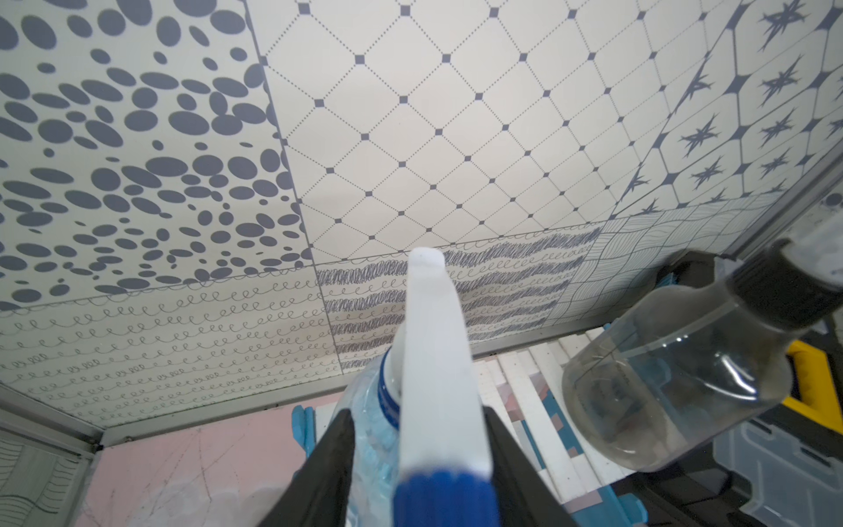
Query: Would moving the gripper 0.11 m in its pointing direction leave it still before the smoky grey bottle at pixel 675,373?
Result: No
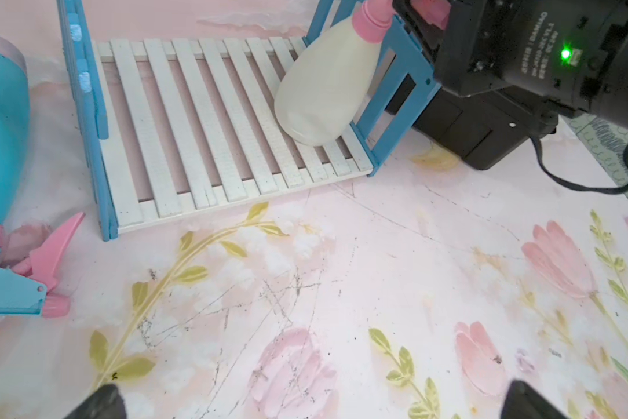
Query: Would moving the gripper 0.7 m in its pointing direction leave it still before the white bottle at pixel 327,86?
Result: No
